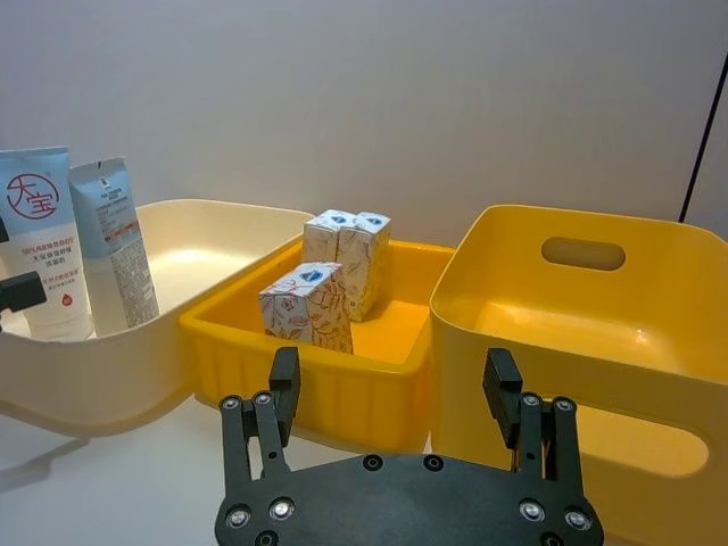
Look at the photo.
measured depth of the spot at pixel 661,154 ... 16.3 inches.
range to the spot at pixel 304,271 ... 12.6 inches.
the spot at pixel 50,113 depth (from camera) ... 26.2 inches.
less depth (the spot at pixel 327,31 vs the spot at pixel 524,458) ... The spot at pixel 524,458.
range to the spot at pixel 490,313 ... 19.3 inches.
the spot at pixel 560,304 depth ... 19.0 inches.
direct distance the spot at pixel 327,31–the spot at pixel 560,304 ... 15.3 inches.
